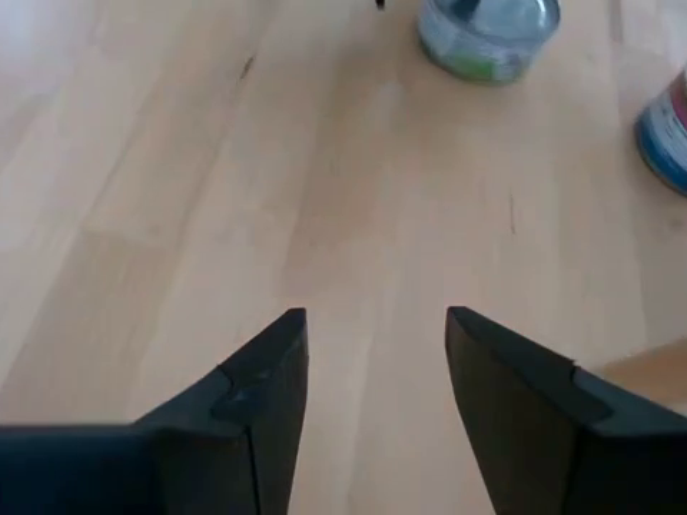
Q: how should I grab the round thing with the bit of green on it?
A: Close the jaws gently around its sides, just firmly enough that it doesn't slip or dent.
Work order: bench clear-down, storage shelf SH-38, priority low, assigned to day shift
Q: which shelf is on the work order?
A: SH-38
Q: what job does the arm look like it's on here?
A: probably picking up cans
Q: What is the distance between the blue label near column 684, row 148 and the surface at column 254, row 146, measured point to point (cm)?
A: The real-world distance between the blue label near column 684, row 148 and the surface at column 254, row 146 is approximately 24.8 cm.
Q: Can you tell if the blue label near column 684, row 148 is closer to the camera than the surface at column 329, row 256? Yes or no?
A: No
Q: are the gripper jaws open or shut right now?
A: They're open with nothing between them.
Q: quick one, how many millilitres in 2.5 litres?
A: 2500 ml
Q: camera distance: the surface at column 318, row 42 less than the surface at column 148, row 150? Yes or no?
A: No
